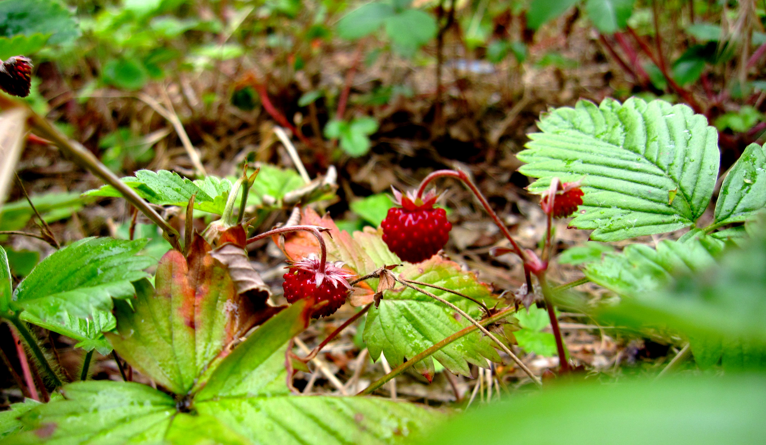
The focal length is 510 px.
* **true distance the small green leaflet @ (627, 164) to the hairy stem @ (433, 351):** 5.1cm
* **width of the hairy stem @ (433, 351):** 0.1cm
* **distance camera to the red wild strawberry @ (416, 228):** 8.6cm
